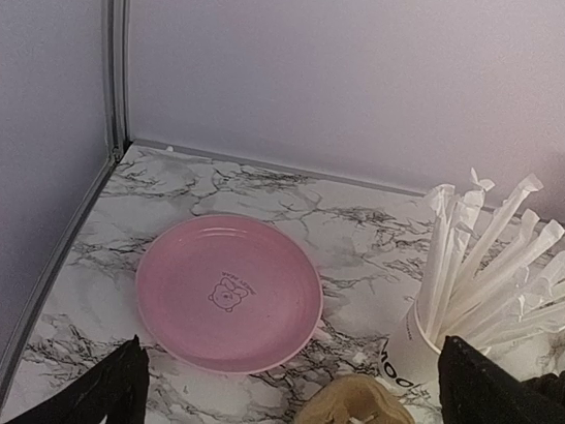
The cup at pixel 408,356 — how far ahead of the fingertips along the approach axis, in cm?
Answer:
about 12.5 centimeters
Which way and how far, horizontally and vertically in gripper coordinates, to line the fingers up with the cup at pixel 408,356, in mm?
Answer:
right 106 millimeters, down 172 millimeters
